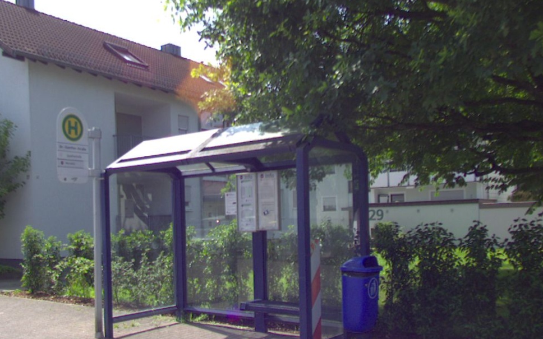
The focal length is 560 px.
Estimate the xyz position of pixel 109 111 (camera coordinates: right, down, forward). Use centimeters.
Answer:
(-562, -198, 1900)

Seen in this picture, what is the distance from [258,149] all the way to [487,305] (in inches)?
118

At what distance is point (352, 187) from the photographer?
6443 mm

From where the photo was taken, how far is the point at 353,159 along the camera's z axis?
21.3 ft

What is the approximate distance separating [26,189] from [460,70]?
46.5 ft

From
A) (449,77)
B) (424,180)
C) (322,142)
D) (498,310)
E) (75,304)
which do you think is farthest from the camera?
(424,180)

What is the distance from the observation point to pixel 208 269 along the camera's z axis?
8544 mm

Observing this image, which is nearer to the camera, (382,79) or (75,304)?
(382,79)

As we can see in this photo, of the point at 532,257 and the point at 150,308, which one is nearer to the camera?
the point at 532,257

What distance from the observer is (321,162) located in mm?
6829

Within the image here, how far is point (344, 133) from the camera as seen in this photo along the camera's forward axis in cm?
633

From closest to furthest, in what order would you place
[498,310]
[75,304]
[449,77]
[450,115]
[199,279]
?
[449,77], [498,310], [199,279], [75,304], [450,115]

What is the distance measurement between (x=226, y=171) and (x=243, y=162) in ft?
1.09

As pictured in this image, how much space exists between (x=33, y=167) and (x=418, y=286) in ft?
42.7

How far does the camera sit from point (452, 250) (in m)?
6.71

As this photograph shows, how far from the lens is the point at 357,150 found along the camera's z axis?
637 cm

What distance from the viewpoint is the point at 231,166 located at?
296 inches

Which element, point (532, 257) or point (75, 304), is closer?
point (532, 257)

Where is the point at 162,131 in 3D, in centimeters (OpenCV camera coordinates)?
(-428, -144, 2184)

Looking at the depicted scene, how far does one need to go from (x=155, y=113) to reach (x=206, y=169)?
14.9 m

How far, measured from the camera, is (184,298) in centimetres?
797

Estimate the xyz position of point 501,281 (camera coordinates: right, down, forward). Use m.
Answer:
(2.40, 1.16, 6.21)

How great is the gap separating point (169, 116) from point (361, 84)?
16967 millimetres
